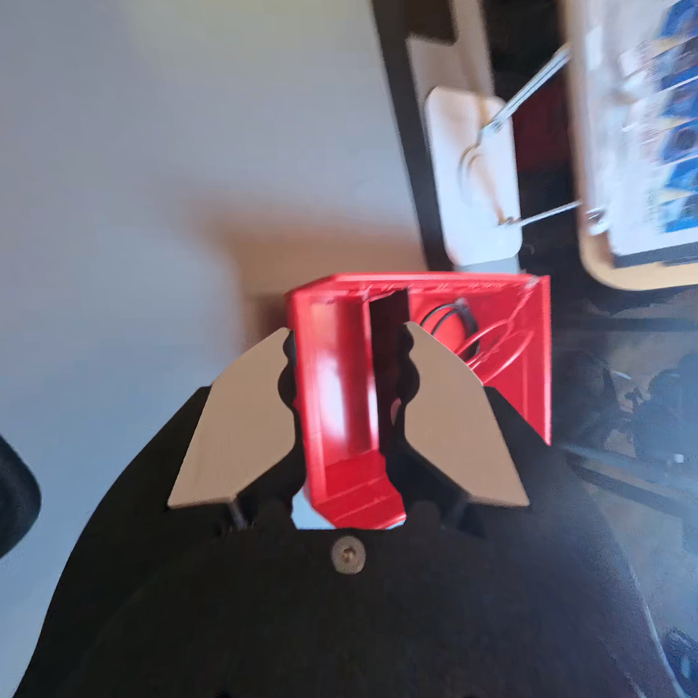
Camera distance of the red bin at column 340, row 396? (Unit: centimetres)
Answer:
approx. 33.3 cm
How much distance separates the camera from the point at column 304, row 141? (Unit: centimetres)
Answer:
approx. 30.2 cm
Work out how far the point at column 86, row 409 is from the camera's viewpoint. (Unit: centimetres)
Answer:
approx. 23.0 cm
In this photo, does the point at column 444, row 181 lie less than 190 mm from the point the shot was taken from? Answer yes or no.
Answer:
no
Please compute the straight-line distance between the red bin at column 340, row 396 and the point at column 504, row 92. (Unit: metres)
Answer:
approx. 1.936 m
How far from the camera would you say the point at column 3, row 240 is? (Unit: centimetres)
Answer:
approx. 20.4 cm
